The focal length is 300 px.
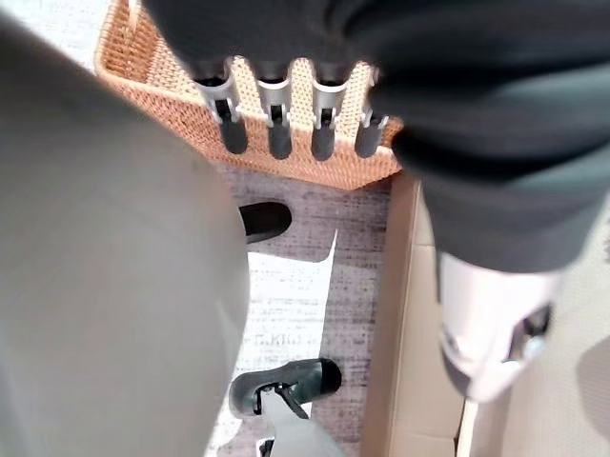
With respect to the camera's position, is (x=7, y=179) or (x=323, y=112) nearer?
(x=7, y=179)

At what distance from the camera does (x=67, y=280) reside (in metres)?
0.09

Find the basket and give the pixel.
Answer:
(315, 166)

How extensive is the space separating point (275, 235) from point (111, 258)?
0.50 metres

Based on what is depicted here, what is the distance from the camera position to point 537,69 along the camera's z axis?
0.05 metres

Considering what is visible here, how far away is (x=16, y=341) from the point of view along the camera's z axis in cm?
7.4

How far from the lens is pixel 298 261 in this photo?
61.4 cm

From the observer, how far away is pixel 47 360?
0.08 metres

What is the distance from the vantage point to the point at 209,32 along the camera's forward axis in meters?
0.07

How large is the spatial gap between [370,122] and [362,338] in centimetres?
55.0

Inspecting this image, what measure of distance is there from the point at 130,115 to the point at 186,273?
2.76 inches

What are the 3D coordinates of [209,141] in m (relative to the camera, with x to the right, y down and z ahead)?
(-0.161, -0.162, 0.466)

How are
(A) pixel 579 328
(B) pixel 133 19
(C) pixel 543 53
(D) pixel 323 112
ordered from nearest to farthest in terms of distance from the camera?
(C) pixel 543 53 → (D) pixel 323 112 → (A) pixel 579 328 → (B) pixel 133 19

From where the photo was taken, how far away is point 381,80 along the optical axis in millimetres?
66

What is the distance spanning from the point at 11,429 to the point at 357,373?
24.24 inches

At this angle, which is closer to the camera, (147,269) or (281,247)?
(147,269)

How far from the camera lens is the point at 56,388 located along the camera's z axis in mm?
85

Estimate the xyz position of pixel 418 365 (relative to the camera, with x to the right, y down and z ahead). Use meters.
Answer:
(0.138, 0.155, 0.383)
